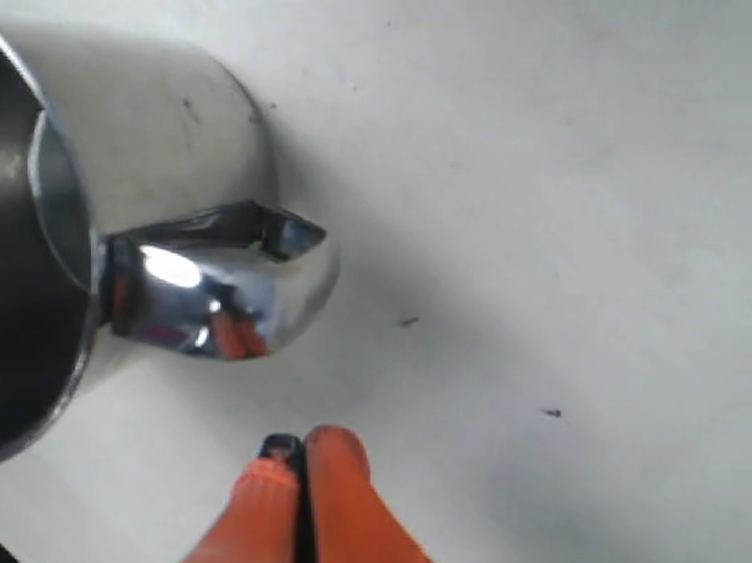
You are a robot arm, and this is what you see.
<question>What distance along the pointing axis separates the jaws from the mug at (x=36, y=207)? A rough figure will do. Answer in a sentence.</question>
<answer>Moving straight along its axis, the tool tip reaches the level of the mug at (x=36, y=207) after 9 cm.</answer>
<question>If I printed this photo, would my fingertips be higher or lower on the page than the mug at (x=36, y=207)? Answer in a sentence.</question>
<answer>The fingertips are lower in the photo.</answer>
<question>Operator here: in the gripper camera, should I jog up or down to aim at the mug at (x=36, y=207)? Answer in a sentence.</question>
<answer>Pointing the TCP at the mug at (x=36, y=207) means moving it in the image up.</answer>
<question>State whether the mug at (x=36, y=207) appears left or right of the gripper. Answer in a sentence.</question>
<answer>With the gripper as reference, the mug at (x=36, y=207) sits to the left.</answer>
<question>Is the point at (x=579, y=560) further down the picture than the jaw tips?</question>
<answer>Yes.</answer>
